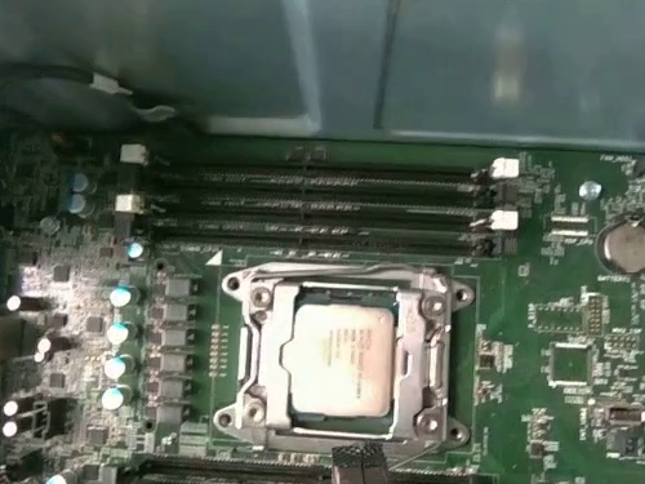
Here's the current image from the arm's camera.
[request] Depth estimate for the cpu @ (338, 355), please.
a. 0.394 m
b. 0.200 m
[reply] b.
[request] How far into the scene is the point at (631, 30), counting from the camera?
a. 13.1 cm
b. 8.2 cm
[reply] a.
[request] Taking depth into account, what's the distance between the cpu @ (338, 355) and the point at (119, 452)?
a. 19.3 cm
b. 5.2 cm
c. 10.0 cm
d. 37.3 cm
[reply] c.
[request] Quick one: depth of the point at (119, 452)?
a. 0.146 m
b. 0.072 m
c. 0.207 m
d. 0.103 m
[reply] c.
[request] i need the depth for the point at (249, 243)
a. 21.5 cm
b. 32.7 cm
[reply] a.
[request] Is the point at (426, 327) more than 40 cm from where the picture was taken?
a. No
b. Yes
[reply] a.
